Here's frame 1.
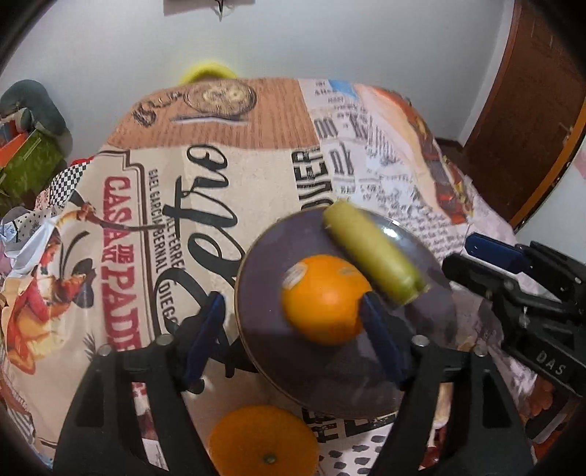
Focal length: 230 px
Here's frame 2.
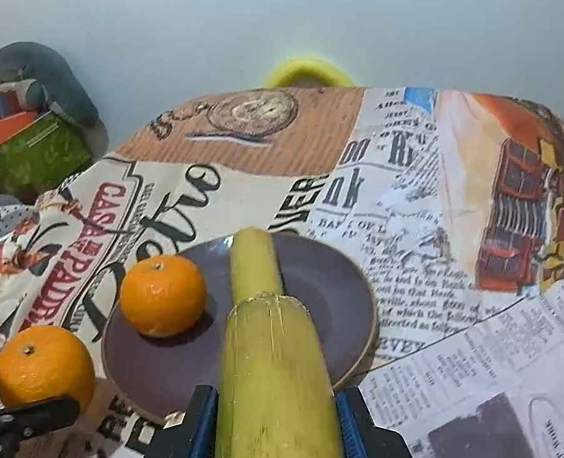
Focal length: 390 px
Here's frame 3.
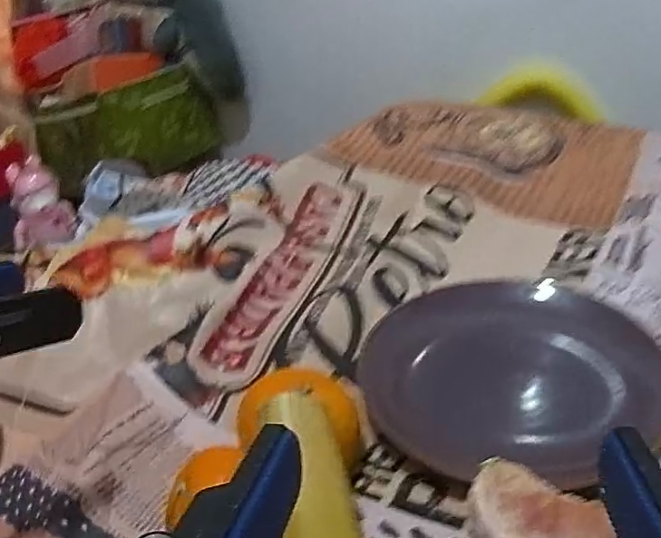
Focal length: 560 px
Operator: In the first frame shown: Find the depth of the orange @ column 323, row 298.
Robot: about 0.123 meters
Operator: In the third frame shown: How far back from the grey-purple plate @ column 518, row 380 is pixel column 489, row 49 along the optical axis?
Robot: about 0.963 meters
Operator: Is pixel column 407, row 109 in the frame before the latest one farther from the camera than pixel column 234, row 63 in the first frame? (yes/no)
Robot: no
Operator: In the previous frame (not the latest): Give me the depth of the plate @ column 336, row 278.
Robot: about 0.280 meters
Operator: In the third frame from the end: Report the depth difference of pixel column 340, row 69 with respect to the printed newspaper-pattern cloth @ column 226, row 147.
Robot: about 0.680 meters
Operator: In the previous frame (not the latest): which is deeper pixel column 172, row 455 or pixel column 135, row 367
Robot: pixel column 135, row 367
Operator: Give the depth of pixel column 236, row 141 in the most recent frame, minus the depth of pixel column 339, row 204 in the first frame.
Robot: 1.604 meters
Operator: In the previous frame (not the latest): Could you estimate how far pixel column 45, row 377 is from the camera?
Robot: about 0.170 meters
